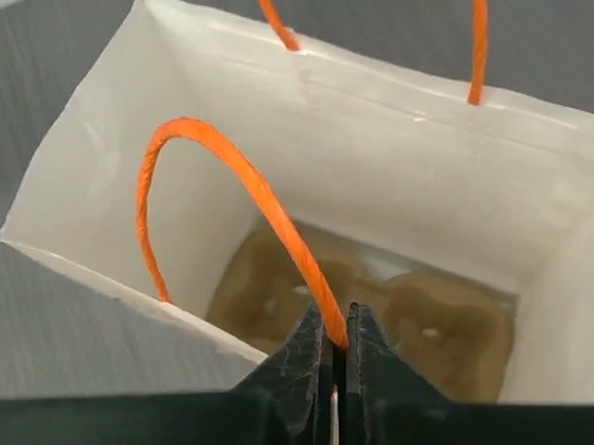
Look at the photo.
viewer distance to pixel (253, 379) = 9.2 centimeters
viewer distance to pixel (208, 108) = 27.4 centimeters
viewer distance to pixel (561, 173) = 22.5 centimeters
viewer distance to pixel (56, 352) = 49.1 centimeters
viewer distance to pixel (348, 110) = 25.2 centimeters
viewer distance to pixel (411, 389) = 8.5 centimeters
